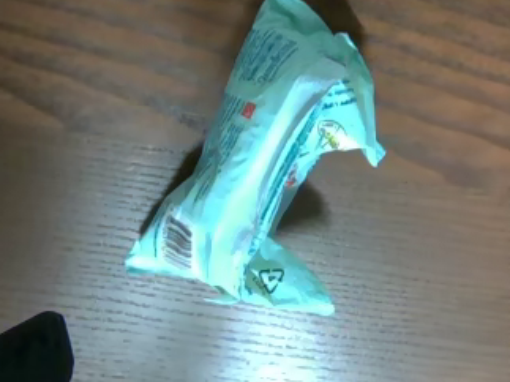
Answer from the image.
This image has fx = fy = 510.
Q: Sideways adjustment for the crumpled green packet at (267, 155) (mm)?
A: Should be 14 mm to the left.
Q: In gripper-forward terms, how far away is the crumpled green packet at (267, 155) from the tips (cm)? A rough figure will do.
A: Around 8 cm forward.
